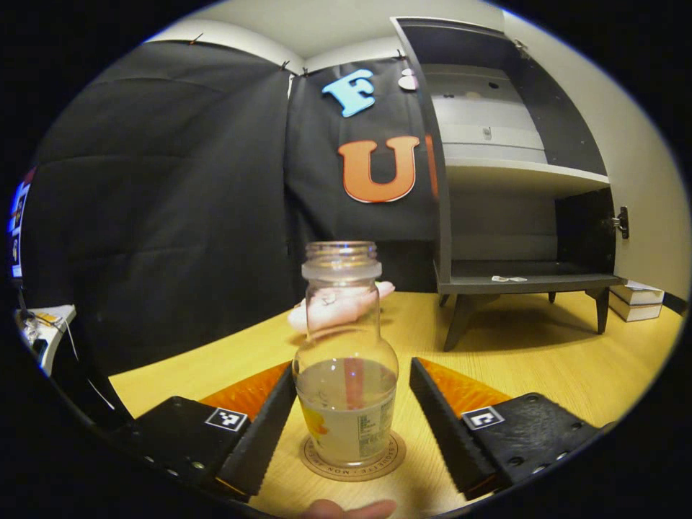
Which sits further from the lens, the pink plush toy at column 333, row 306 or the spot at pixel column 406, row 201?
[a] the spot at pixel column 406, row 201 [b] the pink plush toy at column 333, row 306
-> a
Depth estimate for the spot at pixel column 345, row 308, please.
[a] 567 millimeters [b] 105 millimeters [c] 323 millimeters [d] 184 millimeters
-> b
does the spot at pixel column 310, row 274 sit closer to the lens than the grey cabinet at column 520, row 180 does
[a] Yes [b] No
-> a
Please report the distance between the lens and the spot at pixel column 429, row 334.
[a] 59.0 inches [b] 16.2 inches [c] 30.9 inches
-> b
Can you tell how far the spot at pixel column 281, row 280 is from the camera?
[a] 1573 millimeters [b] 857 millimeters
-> b
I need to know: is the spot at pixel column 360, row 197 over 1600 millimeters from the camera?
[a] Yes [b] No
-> b
